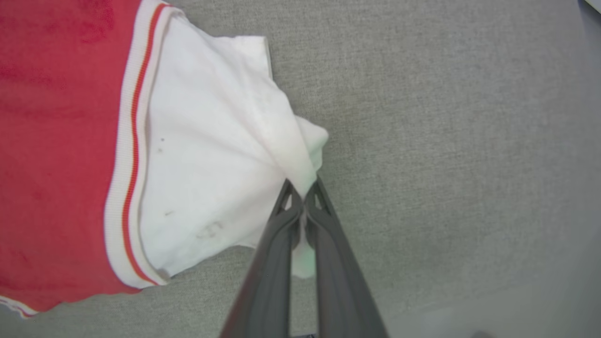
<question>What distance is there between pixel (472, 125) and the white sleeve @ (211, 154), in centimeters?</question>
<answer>15.3 cm</answer>
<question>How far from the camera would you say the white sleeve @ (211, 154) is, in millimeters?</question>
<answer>117 mm</answer>
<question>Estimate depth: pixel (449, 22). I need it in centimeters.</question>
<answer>14.0 cm</answer>
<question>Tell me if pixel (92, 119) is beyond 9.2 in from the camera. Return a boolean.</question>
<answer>false</answer>
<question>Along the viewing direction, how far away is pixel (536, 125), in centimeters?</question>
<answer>13.8 cm</answer>
